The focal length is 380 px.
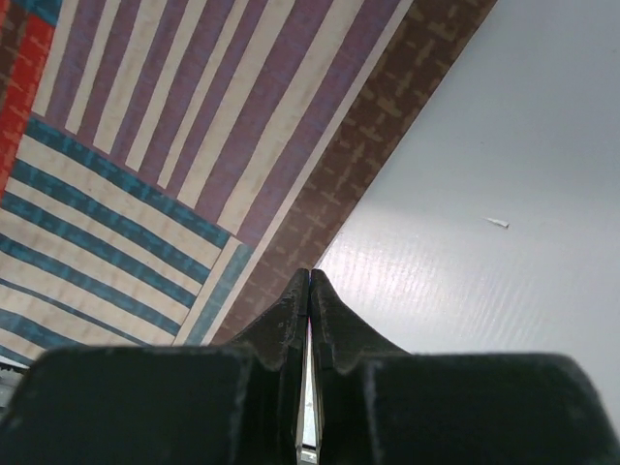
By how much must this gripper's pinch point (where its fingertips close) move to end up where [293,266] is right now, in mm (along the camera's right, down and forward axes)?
(-9, 2, 59)

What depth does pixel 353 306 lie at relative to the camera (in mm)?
211

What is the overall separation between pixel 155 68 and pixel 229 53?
3.8 centimetres

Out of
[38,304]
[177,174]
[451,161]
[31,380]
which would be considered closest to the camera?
[31,380]

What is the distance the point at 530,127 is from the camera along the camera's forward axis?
16.8 centimetres

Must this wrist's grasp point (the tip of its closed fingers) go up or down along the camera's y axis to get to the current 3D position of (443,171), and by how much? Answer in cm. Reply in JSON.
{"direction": "up", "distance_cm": 4.6}

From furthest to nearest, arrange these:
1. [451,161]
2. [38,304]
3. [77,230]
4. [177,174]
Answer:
1. [38,304]
2. [77,230]
3. [177,174]
4. [451,161]

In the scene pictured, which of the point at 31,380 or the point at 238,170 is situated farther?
the point at 238,170

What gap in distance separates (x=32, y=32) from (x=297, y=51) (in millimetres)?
134

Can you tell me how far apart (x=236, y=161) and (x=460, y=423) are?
178 millimetres

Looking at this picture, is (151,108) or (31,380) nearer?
(31,380)

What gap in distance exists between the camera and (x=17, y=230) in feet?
0.742

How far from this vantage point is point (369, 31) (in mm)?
164

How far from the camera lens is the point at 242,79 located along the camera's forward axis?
17.9 centimetres

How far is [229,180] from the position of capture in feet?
0.646

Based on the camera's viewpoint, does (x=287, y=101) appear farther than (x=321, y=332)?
Yes

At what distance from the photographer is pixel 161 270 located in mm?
222

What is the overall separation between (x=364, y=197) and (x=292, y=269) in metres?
0.057

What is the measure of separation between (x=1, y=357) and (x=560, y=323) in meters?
0.353

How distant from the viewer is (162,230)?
0.213 metres

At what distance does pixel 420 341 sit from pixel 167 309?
15.2cm

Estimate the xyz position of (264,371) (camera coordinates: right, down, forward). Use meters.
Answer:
(-0.005, 0.014, 0.039)

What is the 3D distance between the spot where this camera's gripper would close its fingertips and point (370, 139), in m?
0.074

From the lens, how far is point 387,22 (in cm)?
16.2

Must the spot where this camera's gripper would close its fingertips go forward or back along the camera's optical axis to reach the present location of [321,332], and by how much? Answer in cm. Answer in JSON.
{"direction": "back", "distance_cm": 6.4}

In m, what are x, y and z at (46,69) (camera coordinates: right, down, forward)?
(-0.136, -0.083, 0.191)

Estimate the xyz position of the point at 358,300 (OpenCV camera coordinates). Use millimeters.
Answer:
(25, 38, 209)
